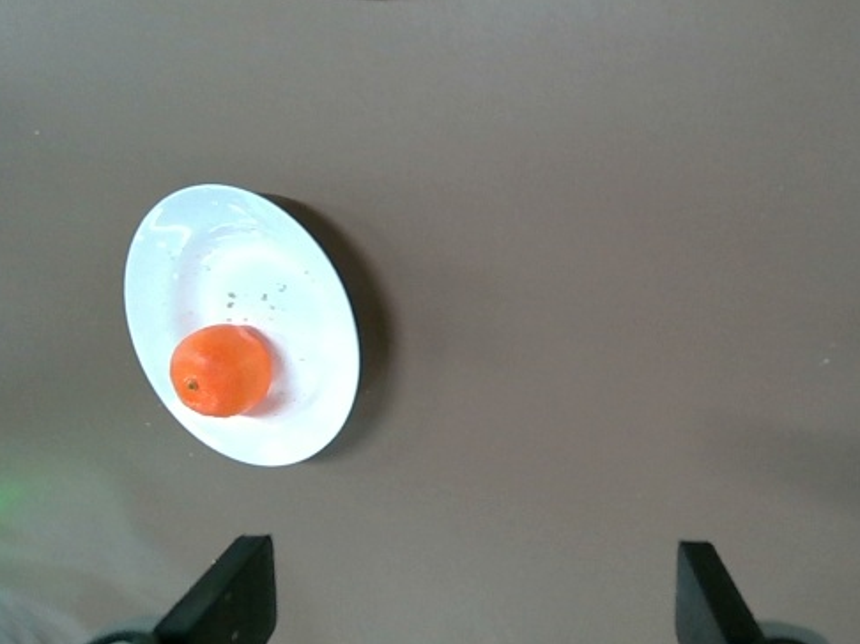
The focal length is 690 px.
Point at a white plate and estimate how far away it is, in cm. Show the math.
Position in the image: (216, 255)
Edge pixels: (175, 193), (307, 457)
Size in the image = sqrt((307 - 175)^2 + (457 - 193)^2) = 295 px
Physical size: about 22.0 cm
Depth = focal length * physical size / size in the image = 690 * 22.0 / 295 = 51.5 cm
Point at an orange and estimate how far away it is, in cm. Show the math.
Position in the image: (222, 367)
Edge pixels: (221, 324), (221, 416)
Size in the image = 416 - 324 = 92 px
Physical size: about 7.0 cm
Depth = focal length * physical size / size in the image = 690 * 7.0 / 92 = 52.5 cm
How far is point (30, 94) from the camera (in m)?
0.576
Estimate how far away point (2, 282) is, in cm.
65.1
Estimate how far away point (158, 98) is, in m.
0.529
